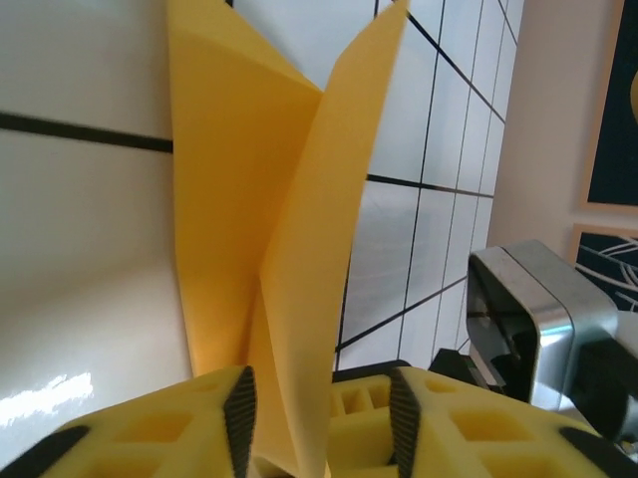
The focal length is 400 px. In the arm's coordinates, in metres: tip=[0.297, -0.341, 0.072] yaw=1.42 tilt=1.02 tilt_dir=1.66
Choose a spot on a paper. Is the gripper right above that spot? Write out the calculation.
Paper: pixel (239, 199)
Where the gripper would land: (159, 321)
Gap right in the picture ≈ 0.032 m
Gap up in the picture ≈ 0.035 m
Picture right, in the arm's axes = (cos(yaw), sin(yaw)) = (cos(1.42), sin(1.42)) = (0.150, 0.989)
Picture up, in the arm's axes = (-sin(yaw), cos(yaw)) = (-0.989, 0.150)
Move = gap right × picture right + gap up × picture up = 0.032 × (0.150, 0.989) + 0.035 × (-0.989, 0.150) = (-0.030, 0.037) m
New position = tip + move = (0.297, -0.341) + (-0.030, 0.037) = (0.267, -0.304) m
Length of the move = √((-0.030)² + 0.037²) = 0.048 m
Lined up (within 0.02 m)? 0.048 ≥ 0.02, so no
